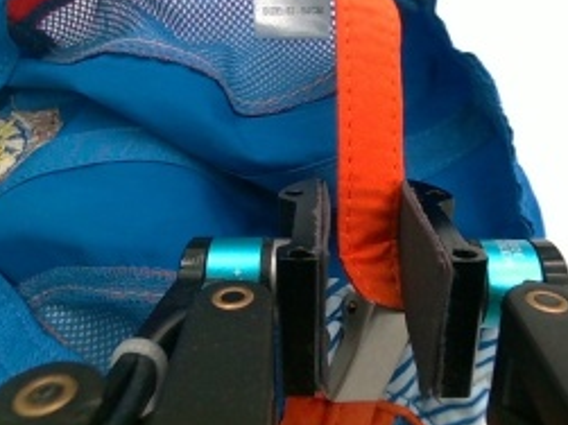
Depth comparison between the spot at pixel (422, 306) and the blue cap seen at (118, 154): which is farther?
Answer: blue cap seen at (118, 154)
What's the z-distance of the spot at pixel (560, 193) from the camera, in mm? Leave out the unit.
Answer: 146
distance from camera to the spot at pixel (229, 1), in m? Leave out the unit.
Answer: 0.162
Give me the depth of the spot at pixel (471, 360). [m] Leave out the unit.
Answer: 0.079
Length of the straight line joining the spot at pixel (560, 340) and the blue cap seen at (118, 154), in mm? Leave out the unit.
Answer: 130
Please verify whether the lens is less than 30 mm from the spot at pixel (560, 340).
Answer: no
